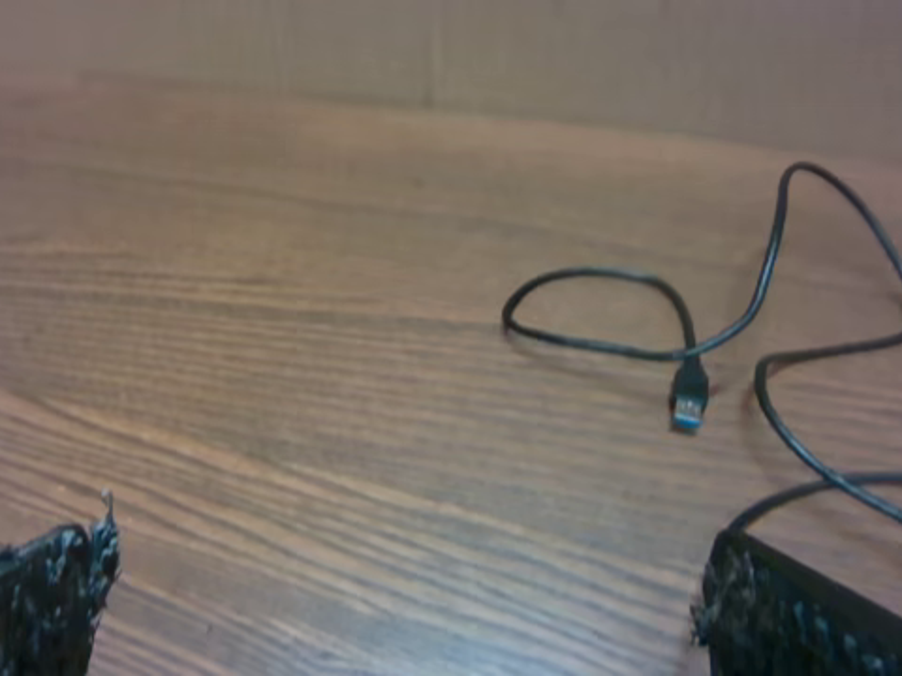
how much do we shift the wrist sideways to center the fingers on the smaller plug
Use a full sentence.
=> The arm's lateral step to align the jaws with the smaller plug is 13.7 centimeters to the right.
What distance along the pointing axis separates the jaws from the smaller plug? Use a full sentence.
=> Projected onto the approach axis, the distance from the fingertips to the smaller plug comes to 19.3 centimeters.
